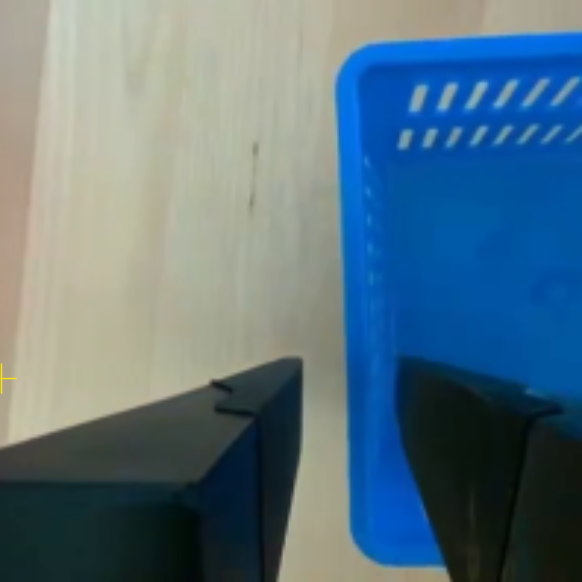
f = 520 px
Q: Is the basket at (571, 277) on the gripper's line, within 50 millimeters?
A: no
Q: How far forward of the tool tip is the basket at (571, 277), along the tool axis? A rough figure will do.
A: 75 millimeters
